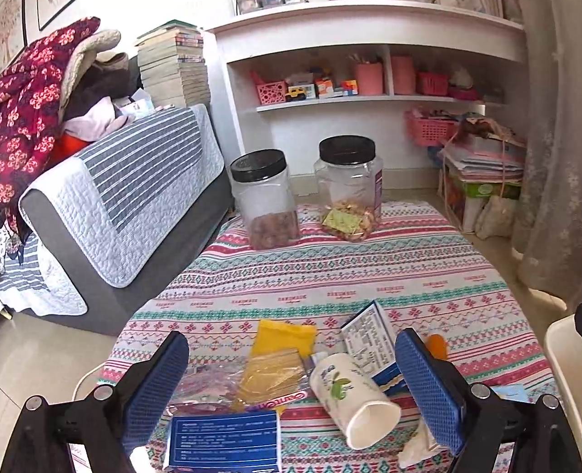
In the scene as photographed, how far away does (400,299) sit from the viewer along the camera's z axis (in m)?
0.364

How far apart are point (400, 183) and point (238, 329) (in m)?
1.089

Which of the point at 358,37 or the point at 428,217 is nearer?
the point at 428,217

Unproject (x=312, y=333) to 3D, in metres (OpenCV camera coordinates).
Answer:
(0.027, 0.122, 0.337)

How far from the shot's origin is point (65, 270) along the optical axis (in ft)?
1.686

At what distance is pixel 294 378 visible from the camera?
0.254m

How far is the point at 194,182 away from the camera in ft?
2.954

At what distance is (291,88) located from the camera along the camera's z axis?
91.9 centimetres

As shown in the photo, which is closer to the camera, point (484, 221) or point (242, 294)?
point (242, 294)

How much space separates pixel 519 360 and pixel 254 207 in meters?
0.454

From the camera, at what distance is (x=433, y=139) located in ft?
3.007

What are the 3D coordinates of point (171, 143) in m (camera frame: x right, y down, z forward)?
(-0.360, -0.288, 0.766)

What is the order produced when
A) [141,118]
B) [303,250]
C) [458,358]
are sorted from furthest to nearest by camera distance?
[141,118] → [303,250] → [458,358]

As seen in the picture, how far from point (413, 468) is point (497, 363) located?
0.162 metres

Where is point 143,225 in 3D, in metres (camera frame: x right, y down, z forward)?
(-0.378, -0.034, 0.649)

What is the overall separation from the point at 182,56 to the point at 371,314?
3.259 feet

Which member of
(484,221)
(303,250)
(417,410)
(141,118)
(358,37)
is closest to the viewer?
(417,410)

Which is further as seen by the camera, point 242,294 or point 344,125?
point 344,125

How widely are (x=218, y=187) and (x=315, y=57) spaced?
642 millimetres

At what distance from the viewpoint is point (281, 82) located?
910 mm

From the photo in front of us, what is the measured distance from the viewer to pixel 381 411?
19.8 cm

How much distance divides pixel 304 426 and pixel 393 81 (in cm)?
101.7

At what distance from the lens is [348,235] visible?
1.603ft
